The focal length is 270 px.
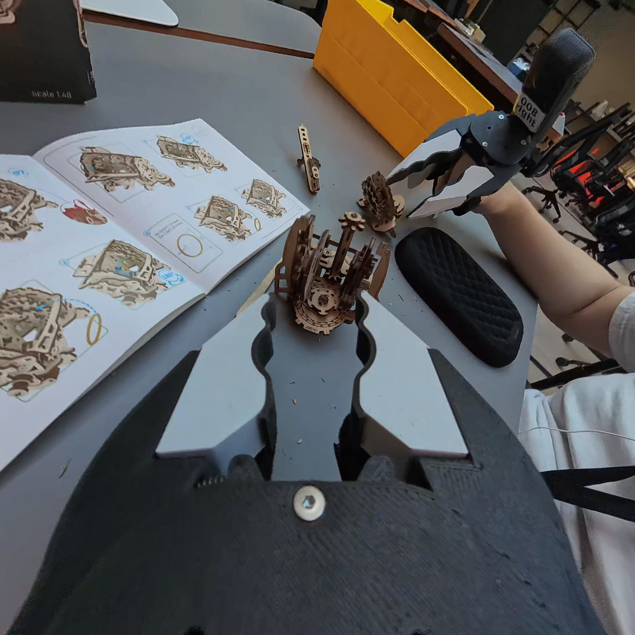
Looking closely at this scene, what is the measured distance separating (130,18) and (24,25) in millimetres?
195

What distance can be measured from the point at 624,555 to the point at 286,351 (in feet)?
0.912

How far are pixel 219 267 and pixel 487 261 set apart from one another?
1.332 ft

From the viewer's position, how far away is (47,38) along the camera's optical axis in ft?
0.567

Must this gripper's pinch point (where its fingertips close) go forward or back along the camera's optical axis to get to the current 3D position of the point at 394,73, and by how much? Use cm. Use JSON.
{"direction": "forward", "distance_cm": 24.7}

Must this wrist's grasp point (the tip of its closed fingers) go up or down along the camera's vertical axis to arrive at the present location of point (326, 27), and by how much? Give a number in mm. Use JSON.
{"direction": "up", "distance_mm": 444}

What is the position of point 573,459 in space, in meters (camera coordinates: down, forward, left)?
(0.133, 0.249, -0.239)

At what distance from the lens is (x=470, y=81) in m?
1.296

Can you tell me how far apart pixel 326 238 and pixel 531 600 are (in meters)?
0.181

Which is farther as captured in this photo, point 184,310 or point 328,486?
point 184,310

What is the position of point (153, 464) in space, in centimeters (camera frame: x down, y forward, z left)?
(3.3, 6.1, 3.7)

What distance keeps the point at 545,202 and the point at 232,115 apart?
17.473ft

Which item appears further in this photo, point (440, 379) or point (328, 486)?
point (440, 379)

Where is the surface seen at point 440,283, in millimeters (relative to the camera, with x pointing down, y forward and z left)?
(-36, 287, -133)

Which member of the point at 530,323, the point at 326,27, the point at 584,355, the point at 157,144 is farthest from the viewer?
the point at 584,355

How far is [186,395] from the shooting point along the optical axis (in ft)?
0.252

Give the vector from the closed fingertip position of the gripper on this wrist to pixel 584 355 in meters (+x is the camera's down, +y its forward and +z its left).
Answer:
(0.316, 1.955, -2.110)

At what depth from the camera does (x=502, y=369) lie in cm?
29.6

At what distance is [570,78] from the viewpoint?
22.9 cm

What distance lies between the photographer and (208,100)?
28.8cm

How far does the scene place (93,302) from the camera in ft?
0.452

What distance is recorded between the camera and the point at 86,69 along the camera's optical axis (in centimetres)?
19.8

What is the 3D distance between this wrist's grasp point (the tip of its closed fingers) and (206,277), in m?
0.084

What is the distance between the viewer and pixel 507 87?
1181 millimetres

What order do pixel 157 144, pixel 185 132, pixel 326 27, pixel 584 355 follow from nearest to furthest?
1. pixel 157 144
2. pixel 185 132
3. pixel 326 27
4. pixel 584 355

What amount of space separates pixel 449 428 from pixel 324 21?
0.606m

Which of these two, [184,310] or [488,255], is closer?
[184,310]
